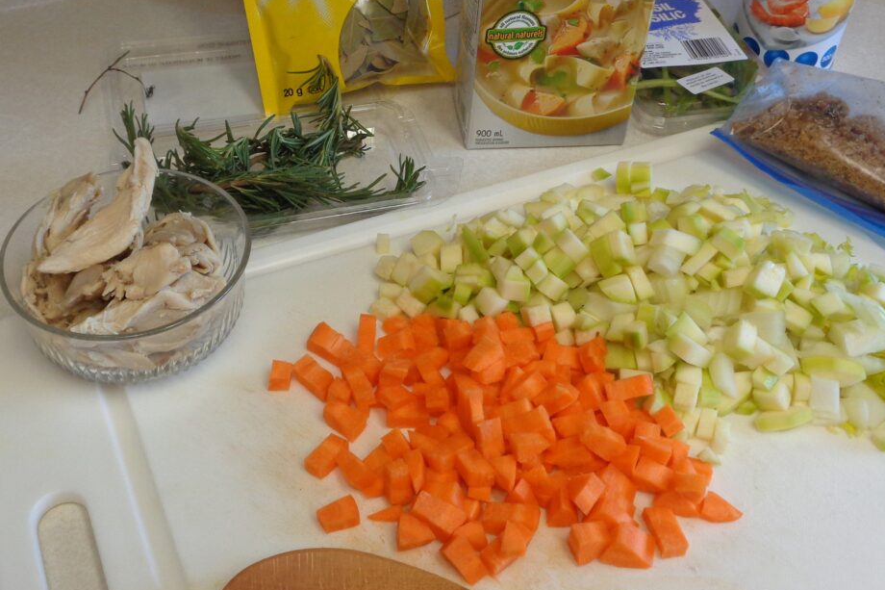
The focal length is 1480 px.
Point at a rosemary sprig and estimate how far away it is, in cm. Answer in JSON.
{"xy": [282, 159], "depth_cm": 75.8}
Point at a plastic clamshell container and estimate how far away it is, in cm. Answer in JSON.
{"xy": [238, 106], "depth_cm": 81.8}
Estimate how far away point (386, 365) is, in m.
0.691
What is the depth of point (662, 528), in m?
0.646
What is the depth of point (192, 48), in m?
0.846
